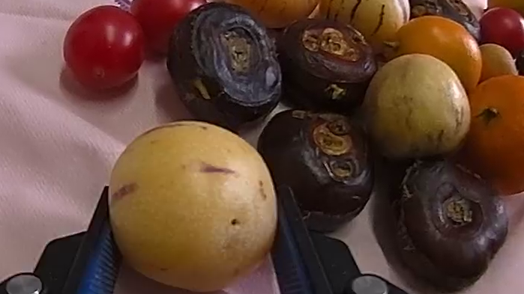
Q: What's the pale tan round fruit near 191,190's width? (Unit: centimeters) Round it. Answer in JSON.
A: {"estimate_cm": 4}
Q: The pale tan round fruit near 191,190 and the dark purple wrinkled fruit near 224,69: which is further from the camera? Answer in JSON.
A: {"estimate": "dark purple wrinkled fruit"}
